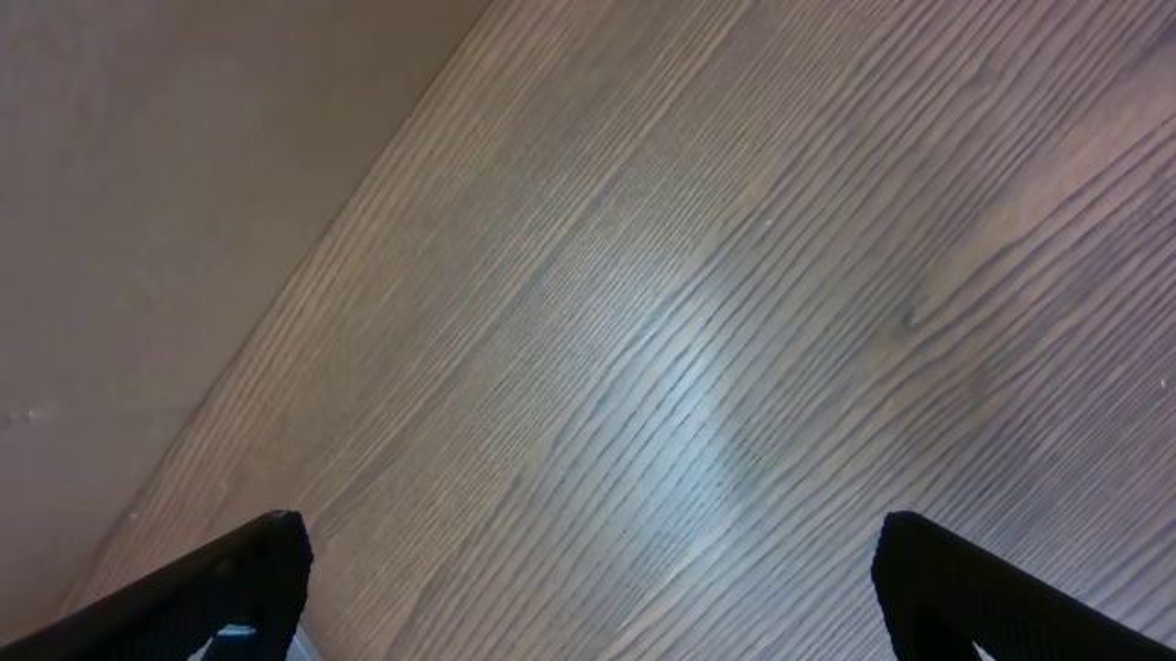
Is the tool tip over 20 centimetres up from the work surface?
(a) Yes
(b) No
a
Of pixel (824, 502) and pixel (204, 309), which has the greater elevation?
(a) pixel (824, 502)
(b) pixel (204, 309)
b
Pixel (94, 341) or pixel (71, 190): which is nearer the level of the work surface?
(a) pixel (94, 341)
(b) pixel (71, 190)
a
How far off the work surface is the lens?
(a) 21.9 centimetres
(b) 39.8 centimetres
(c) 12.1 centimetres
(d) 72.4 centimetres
b
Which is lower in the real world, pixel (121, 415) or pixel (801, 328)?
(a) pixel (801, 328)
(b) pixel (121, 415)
a
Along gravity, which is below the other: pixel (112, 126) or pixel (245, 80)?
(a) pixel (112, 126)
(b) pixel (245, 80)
b
